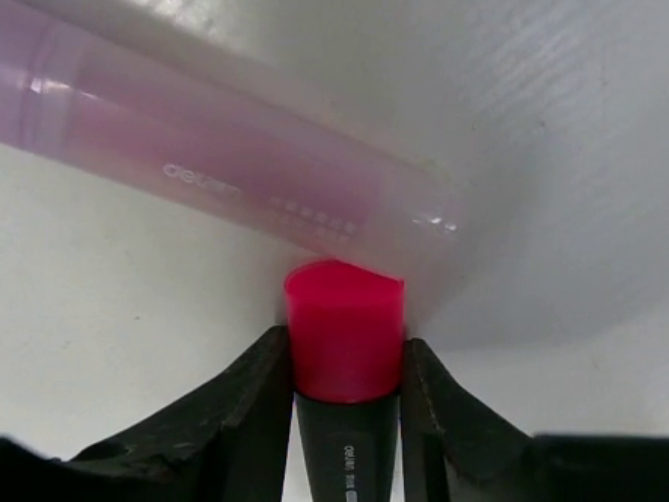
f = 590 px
How far into the scene is pixel (204, 9), counting from the camera (m)?
Answer: Approximately 0.104 m.
Does pixel (395, 205) fall at a range of less than 0.076 m from the camera?
Answer: No
Estimate how far from the lens pixel (91, 320) is. I need it in m.
Answer: About 0.149 m.
